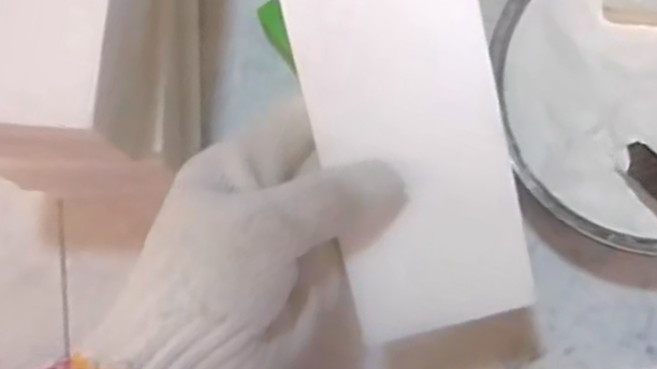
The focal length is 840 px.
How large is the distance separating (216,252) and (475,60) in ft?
0.415

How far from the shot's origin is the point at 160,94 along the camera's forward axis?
0.384m

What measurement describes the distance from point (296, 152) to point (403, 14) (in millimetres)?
68

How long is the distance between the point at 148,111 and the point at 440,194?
12.9 cm

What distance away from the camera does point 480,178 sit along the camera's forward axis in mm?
338

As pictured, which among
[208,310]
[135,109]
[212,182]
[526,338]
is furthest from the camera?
[526,338]

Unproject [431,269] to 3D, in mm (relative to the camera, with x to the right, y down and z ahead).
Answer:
(43, 35, 344)

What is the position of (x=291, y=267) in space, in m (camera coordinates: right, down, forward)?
(-0.013, 0.030, 0.306)

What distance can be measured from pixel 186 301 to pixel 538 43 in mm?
221

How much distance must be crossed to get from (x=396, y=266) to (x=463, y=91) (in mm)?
76

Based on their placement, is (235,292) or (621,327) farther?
(621,327)

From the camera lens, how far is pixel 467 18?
0.330m

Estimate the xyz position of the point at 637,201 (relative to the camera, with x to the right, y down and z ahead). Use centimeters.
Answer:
(14.7, 0.8, 38.9)

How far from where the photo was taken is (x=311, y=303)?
33.2 cm

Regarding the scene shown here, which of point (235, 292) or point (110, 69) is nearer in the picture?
point (235, 292)

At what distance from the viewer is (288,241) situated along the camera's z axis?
0.302m

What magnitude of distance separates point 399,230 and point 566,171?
0.336ft

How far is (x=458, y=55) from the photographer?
332 millimetres

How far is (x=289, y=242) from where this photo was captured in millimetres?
303

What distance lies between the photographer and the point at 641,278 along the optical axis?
1.398 feet

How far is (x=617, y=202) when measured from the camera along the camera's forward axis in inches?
15.32

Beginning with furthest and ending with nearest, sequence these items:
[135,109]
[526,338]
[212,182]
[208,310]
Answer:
[526,338], [135,109], [212,182], [208,310]

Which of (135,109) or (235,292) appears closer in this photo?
(235,292)
